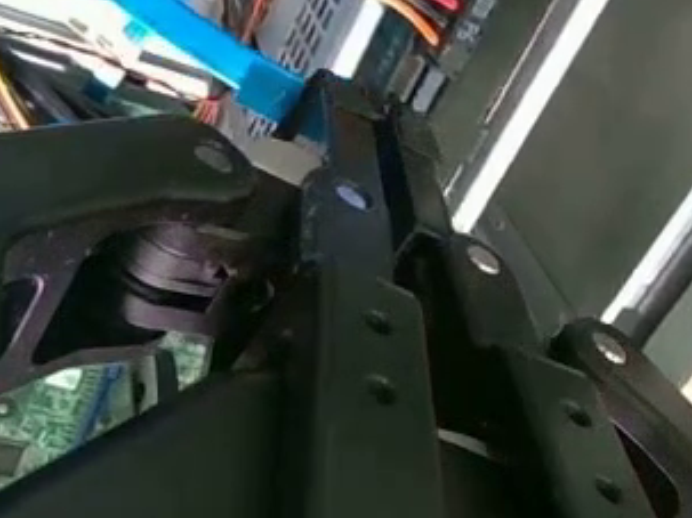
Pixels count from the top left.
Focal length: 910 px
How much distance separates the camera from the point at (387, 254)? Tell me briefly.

Roughly 0.110 meters.

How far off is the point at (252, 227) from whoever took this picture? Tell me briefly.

Somewhere near 0.113 meters.

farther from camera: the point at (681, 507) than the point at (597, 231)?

no

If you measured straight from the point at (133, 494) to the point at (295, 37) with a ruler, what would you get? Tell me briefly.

Best guess: 0.165 meters.

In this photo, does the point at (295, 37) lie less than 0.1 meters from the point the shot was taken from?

no

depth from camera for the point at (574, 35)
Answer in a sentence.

It's 0.181 meters away.

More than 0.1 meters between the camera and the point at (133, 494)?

no

